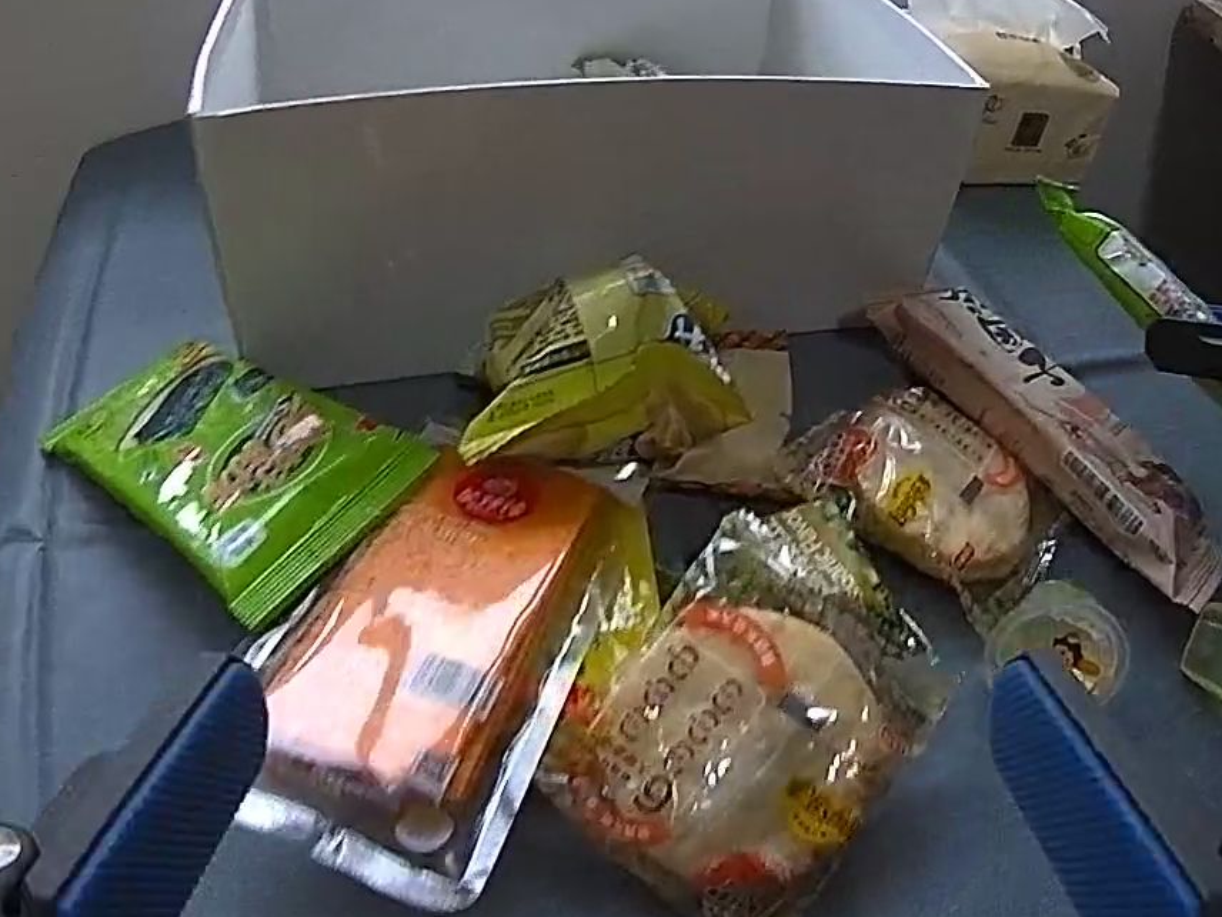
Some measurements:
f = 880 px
Prompt: Which way should the white box at pixel (401, 146) slide to get farther from the centre of the photo, left or right? Answer in JSON.
Response: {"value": "left"}

Prompt: Should someone behind the camera, looking the same way, grab the green packet at pixel (259, 474) with their left or right hand if they want to reach across their body? Answer in JSON.
Response: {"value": "right"}

Prompt: After mirroring the image left-to-right, is the green packet at pixel (259, 474) on the right or left side? Answer in JSON.
Response: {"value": "right"}

